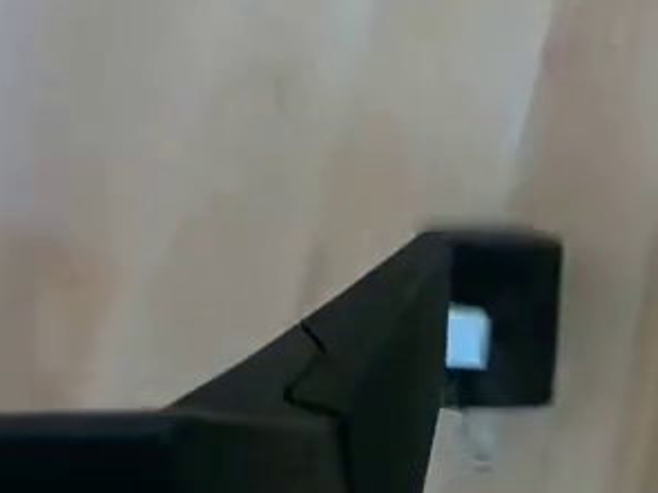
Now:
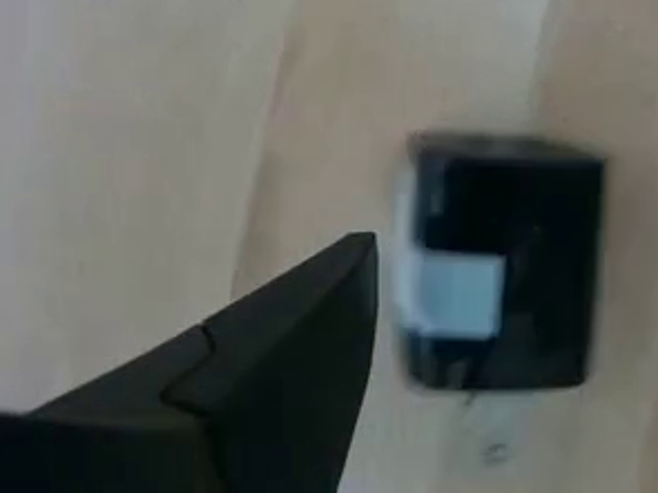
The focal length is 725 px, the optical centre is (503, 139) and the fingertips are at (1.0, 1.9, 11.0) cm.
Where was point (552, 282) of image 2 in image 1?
[520, 321]
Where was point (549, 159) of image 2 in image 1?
[521, 244]
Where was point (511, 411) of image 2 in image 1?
[495, 430]
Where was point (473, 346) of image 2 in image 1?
[464, 373]
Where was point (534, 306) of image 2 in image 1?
[508, 345]
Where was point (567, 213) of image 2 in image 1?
[531, 278]
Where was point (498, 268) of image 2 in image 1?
[483, 317]
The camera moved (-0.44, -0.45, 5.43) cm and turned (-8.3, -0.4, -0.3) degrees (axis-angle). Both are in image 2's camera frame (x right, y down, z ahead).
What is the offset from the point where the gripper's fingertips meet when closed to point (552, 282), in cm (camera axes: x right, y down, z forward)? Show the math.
In image 1: (520, 321)
Lens distortion: small
With the camera's turn undone = (520, 321) rotated by (8.3, 0.4, 0.3) degrees = (524, 213)
Disparity in y = 213 - 282 = -69 px
Pixels from centre = 213 - 139 = 74 px
Depth = (focal length · move down - pixels from centre · move ahead) / disparity = (725 · (-0.45) - 74 · 5.43) / (-69) = (-326.25 - 401.82) / (-69) = -728.07 / (-69) = 10.6 cm
Right of the camera = (x - centre x) · depth / focal length = (552 - 503) · 10.6 / 725 = 0.7 cm
Down from the camera = (y - centre y) · depth / focal length = (282 - 139) · 10.6 / 725 = 2.1 cm
Offset = (right, down, depth) - fingertips = (0.7, 2.1, 10.6) - (1.0, 1.9, 11.0) = (-0.3, 0.2, -0.4) cm
Would the fingertips close on that exact spot? yes
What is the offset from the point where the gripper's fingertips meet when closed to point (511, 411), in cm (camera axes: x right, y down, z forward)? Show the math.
In image 1: (495, 430)
Lens distortion: small
With the camera's turn undone = (495, 430) rotated by (8.3, 0.4, 0.3) degrees = (499, 314)
Disparity in y = 314 - 411 = -97 px
Pixels from centre = 314 - 139 = 175 px
Depth = (focal length · move down - pixels from centre · move ahead) / disparity = (725 · (-0.45) - 175 · 5.43) / (-97) = (-326.25 - 950.25) / (-97) = -1276.5 / (-97) = 13.2 cm
Right of the camera = (x - centre x) · depth / focal length = (511 - 503) · 13.2 / 725 = 0.1 cm
Down from the camera = (y - centre y) · depth / focal length = (411 - 139) · 13.2 / 725 = 5.0 cm
Offset = (right, down, depth) - fingertips = (0.1, 5.0, 13.2) - (1.0, 1.9, 11.0) = (-0.9, 3.1, 2.2) cm
Would the fingertips close on that exact spot? no
